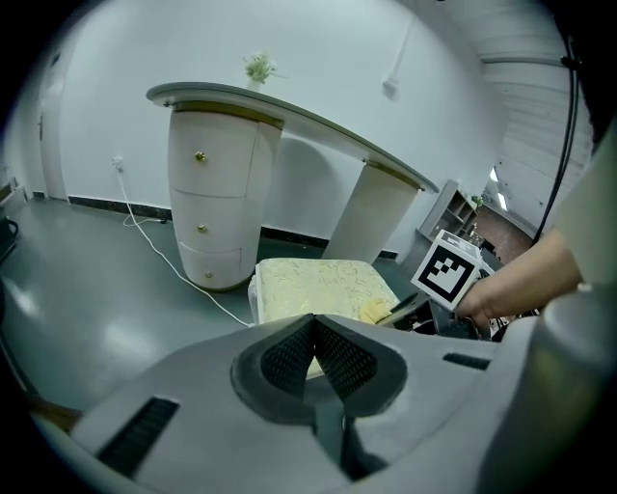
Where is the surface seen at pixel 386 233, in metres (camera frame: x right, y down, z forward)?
(0.350, -0.052, 0.635)

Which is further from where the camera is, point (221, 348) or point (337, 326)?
point (337, 326)

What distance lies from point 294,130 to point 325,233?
2.581 feet

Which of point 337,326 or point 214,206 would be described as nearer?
point 337,326

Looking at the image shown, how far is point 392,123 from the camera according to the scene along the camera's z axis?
0.74m

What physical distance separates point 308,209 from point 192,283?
0.85 metres

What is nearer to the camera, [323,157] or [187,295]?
[187,295]

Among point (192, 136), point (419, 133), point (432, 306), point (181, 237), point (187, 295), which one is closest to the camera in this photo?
point (432, 306)

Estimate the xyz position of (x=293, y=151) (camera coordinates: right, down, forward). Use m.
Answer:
(-0.106, -0.555, 0.787)

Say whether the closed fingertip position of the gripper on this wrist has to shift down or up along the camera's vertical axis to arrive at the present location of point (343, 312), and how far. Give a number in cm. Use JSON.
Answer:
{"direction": "down", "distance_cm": 7.8}

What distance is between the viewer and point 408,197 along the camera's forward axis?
53.2cm

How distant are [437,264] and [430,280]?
21mm

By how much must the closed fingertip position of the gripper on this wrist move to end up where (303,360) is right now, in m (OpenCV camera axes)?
(-0.014, 0.030, -0.022)

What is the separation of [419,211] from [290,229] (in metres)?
1.24

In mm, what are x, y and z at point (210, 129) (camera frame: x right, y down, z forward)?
(-244, -277, 255)

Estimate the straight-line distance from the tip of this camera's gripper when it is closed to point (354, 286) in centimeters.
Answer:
24.8

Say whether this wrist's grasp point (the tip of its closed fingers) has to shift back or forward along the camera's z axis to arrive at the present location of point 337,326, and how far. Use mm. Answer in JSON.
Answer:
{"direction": "back", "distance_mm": 26}

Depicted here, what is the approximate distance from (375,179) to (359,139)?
0.24m

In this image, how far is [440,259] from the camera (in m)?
0.14

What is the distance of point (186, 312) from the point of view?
0.48 meters

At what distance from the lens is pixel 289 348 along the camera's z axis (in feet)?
0.24

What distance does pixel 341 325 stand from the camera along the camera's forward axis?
85mm

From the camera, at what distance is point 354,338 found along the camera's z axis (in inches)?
2.74

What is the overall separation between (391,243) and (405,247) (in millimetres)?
238

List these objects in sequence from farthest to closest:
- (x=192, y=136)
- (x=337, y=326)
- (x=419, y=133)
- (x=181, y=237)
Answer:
1. (x=419, y=133)
2. (x=181, y=237)
3. (x=192, y=136)
4. (x=337, y=326)

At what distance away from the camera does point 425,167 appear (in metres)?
0.95

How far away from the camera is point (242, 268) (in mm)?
634
